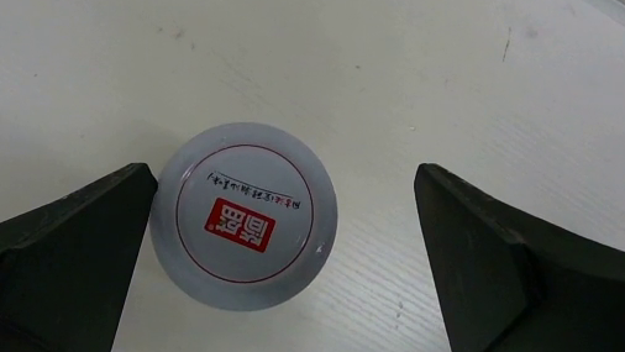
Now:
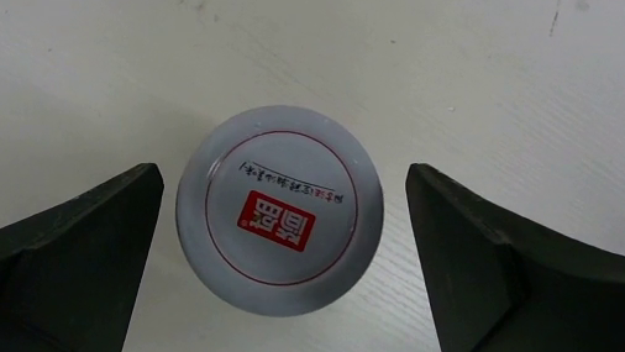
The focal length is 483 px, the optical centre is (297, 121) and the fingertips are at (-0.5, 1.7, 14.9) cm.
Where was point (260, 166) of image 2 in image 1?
[226, 176]
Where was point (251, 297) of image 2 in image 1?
[214, 293]
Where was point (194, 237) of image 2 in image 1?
[165, 239]
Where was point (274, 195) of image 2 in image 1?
[238, 202]
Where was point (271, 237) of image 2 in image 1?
[235, 239]
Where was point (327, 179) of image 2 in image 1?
[287, 188]
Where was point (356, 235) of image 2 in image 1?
[311, 238]
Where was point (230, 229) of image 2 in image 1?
[198, 232]
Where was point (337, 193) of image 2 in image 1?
[295, 200]
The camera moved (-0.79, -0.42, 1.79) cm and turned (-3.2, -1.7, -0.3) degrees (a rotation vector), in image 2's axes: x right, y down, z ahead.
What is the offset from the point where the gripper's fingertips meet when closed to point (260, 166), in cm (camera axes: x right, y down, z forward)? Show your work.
In image 1: (226, 176)
Lens distortion: small
Without the rotation = (226, 176) rotated by (3.2, 1.7, 0.3) degrees = (241, 148)
Shift in x = 241 - 260 = -19 px
Pixels from centre = 241 - 297 = -56 px
Depth = (focal length * move right - pixels from centre * move ahead) / shift = (483 * (-0.79) - (-56) * 1.79) / (-19) = (-381.57 - (-100.24)) / (-19) = -281.33 / (-19) = 14.8 cm
Right of the camera = (x - centre x) * depth / focal length = (260 - 297) * 14.8 / 483 = -1.1 cm
Down from the camera = (y - centre y) * depth / focal length = (166 - 121) * 14.8 / 483 = 1.4 cm
Offset = (right, down, depth) - fingertips = (-1.1, 1.4, 14.8) - (-0.5, 1.7, 14.9) = (-0.6, -0.3, -0.1) cm
If I closed now, would that point be between the fingertips? yes
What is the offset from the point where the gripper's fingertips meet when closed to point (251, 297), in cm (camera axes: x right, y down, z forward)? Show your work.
In image 1: (214, 293)
Lens distortion: small
Without the rotation = (214, 293) rotated by (3.2, 1.7, 0.3) degrees = (229, 262)
Shift in y = 262 - 297 = -35 px
Pixels from centre = 262 - 121 = 141 px
Depth = (focal length * move down - pixels from centre * move ahead) / shift = (483 * (-0.42) - 141 * 1.79) / (-35) = (-202.86 - 252.39) / (-35) = -455.25 / (-35) = 13.0 cm
Right of the camera = (x - centre x) * depth / focal length = (251 - 297) * 13.0 / 483 = -1.2 cm
Down from the camera = (y - centre y) * depth / focal length = (297 - 121) * 13.0 / 483 = 4.7 cm
Offset = (right, down, depth) - fingertips = (-1.2, 4.7, 13.0) - (-0.5, 1.7, 14.9) = (-0.7, 3.0, -1.9) cm
If I closed now, would that point be between the fingertips? maybe
